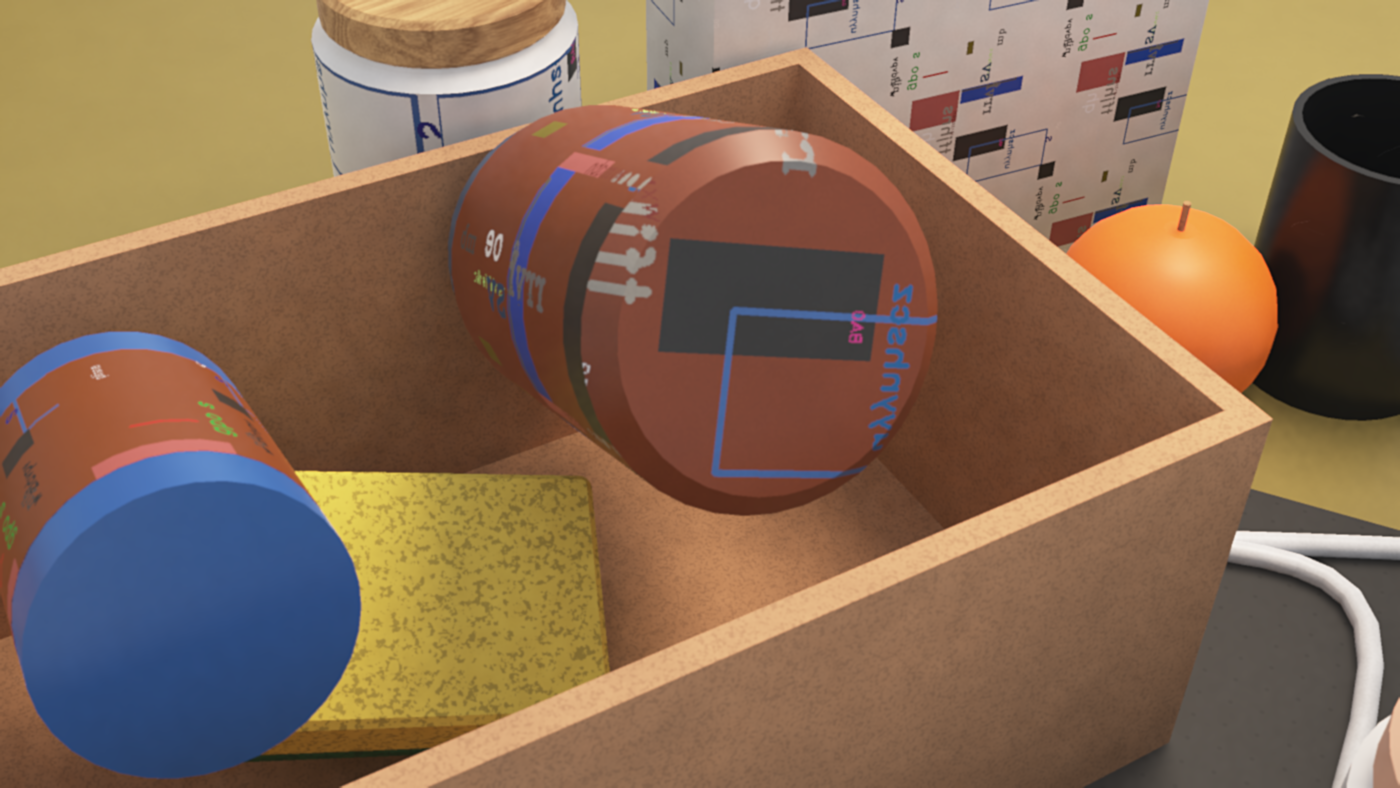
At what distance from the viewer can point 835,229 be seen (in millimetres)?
345

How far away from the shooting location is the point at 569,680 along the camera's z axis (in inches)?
16.12

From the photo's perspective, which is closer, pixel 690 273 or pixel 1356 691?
pixel 690 273

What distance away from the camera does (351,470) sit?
497mm

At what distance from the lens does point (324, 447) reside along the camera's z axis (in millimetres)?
486

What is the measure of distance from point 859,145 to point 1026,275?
0.079 metres

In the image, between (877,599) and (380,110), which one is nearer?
(877,599)

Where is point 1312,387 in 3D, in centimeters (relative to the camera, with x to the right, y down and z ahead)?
(20.9, -0.2, 54.6)

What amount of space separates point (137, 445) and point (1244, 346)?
34.5 cm

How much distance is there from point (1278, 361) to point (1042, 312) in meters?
0.169

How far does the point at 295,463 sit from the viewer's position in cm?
48.4

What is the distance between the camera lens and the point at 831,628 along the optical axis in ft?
1.069

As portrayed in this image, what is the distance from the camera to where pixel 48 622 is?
0.291m

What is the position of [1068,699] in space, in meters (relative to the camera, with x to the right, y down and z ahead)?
(0.092, 0.076, 0.399)

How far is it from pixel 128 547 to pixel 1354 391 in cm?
41.0

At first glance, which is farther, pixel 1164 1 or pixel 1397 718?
pixel 1164 1

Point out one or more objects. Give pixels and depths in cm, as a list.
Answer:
- mug (1337, 252): 51.3 cm
- bottle (163, 561): 29.8 cm

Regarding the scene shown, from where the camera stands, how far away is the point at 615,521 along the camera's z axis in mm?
505
